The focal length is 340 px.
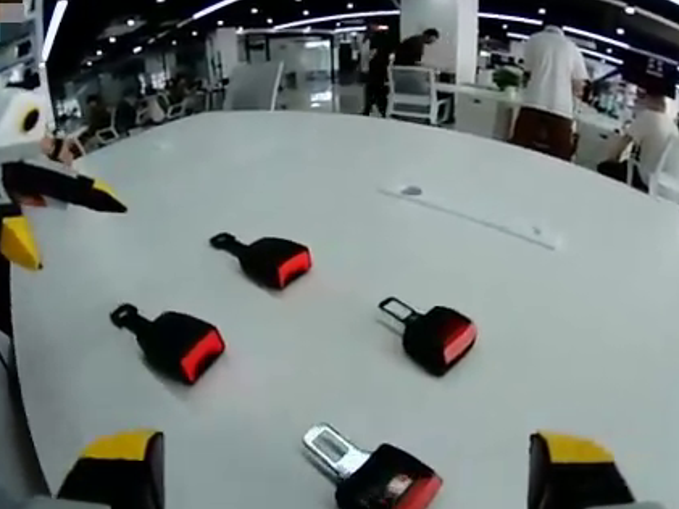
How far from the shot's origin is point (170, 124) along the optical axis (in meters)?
1.579

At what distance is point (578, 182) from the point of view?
65.6 cm

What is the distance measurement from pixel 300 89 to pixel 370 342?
618.1 centimetres

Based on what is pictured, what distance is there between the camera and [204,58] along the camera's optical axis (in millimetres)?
5580

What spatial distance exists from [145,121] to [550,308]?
20.635 ft

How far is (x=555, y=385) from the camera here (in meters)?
0.223

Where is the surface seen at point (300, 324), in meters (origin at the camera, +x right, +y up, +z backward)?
(-0.034, -0.062, -0.298)

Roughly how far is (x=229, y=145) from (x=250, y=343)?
803 mm

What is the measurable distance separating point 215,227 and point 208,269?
0.368 feet

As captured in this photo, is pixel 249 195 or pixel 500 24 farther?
pixel 500 24

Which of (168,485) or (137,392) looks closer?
(168,485)

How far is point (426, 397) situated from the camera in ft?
0.748

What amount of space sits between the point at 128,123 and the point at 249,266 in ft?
19.940

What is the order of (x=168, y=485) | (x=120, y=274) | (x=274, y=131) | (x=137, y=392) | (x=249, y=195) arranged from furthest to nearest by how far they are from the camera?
(x=274, y=131)
(x=249, y=195)
(x=120, y=274)
(x=137, y=392)
(x=168, y=485)

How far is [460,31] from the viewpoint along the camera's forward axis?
4.150 meters

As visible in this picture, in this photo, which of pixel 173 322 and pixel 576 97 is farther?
pixel 576 97

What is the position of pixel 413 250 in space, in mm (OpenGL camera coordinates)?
(88, 6, -399)

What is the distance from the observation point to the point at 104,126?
447.2 centimetres

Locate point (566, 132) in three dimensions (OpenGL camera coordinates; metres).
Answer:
(1.765, 0.999, -2.113)

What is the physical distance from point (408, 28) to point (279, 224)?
5633mm

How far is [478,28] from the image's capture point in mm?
4616

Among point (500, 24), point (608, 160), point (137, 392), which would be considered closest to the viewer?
point (137, 392)

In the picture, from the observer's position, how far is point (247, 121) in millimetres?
1295
